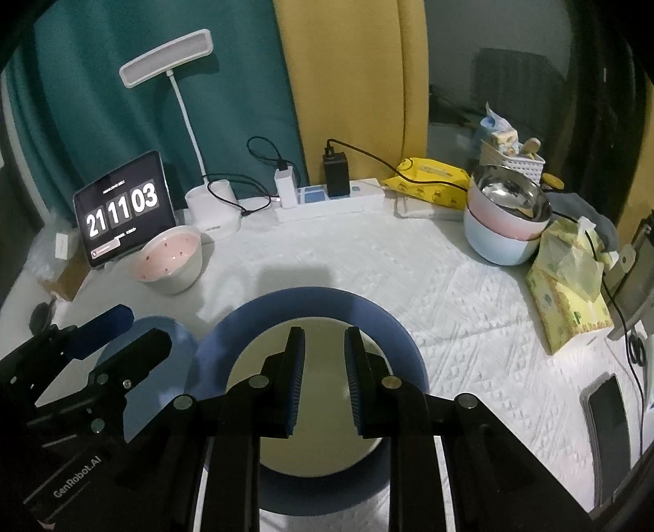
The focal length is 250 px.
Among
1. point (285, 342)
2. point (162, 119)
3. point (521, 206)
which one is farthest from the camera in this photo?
point (162, 119)

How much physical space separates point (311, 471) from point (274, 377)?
0.09 metres

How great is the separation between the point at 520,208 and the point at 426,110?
8.46 inches

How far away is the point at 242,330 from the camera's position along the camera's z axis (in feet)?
0.63

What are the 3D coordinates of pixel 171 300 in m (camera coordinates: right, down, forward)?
(-0.223, 0.048, 0.316)

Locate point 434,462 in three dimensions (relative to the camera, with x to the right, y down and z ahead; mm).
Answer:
(26, 47, 42)

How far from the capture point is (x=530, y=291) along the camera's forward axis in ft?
0.79

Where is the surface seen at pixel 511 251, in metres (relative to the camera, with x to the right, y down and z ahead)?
(0.220, -0.018, 0.236)

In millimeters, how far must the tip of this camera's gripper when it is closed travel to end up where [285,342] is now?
60

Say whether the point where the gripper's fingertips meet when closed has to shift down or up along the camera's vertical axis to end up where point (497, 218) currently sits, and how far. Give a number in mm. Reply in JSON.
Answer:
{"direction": "up", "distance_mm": 89}

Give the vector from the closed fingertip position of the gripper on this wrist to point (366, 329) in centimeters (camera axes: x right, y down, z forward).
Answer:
(3.0, 0.9, 5.0)

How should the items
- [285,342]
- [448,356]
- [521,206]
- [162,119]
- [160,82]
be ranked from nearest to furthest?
[285,342]
[448,356]
[521,206]
[160,82]
[162,119]

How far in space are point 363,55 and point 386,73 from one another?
0.04m

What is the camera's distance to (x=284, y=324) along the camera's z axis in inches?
7.33

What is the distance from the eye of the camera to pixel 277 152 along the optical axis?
418mm

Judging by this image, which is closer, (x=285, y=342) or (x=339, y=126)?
(x=285, y=342)

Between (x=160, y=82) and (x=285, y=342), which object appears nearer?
(x=285, y=342)

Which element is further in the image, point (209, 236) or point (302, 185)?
point (302, 185)

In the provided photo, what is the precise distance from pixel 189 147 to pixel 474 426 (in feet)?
1.71

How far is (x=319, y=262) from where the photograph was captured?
13.24 inches

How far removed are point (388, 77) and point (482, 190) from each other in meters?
0.21

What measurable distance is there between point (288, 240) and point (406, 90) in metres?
0.30

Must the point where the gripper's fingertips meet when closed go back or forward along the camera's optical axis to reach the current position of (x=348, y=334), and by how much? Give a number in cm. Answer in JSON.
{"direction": "back", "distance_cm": 1.9}

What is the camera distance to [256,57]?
11.28 inches

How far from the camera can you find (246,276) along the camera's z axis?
0.34 meters

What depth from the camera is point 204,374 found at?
160mm

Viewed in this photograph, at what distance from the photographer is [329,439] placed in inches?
4.85
